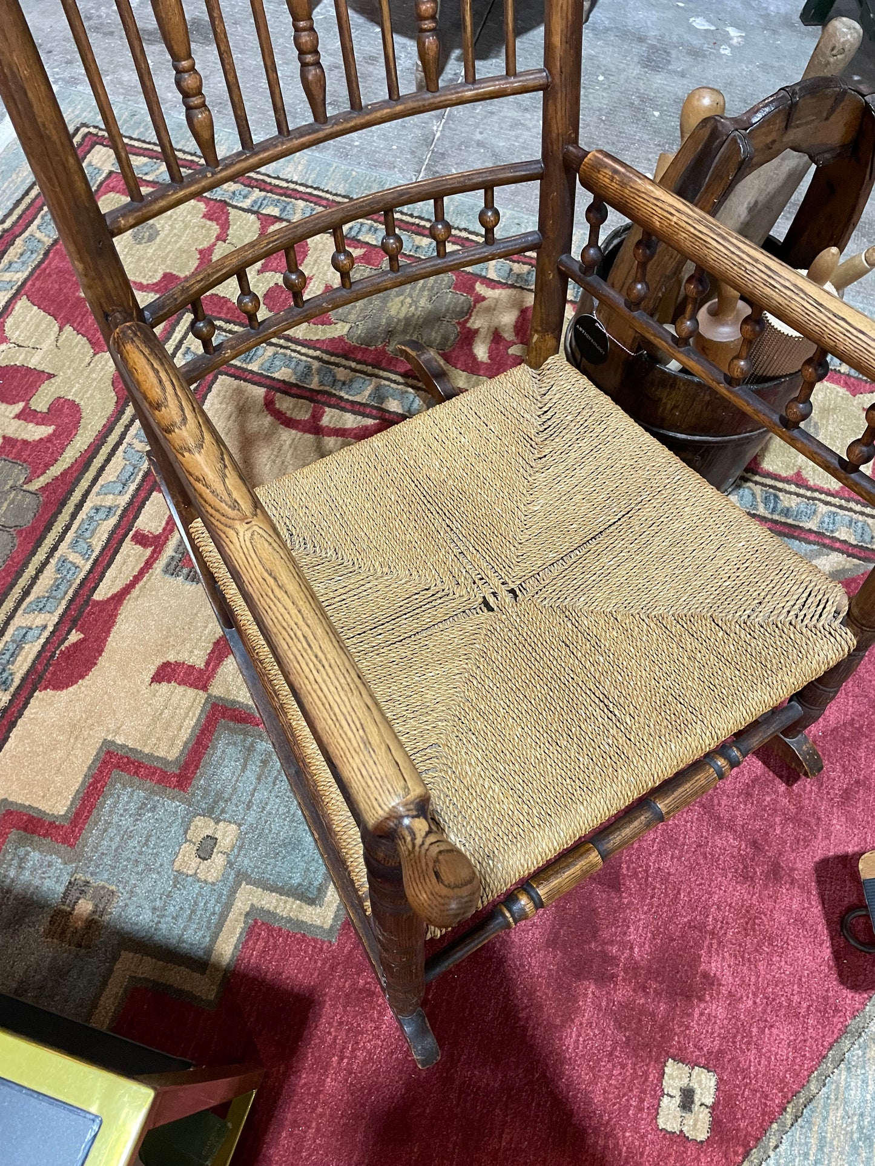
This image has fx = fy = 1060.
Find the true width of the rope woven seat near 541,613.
Maybe 19.4 inches.
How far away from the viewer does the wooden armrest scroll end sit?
Estimated at 24.7 inches.
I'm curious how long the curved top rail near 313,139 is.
16.1 inches or so.
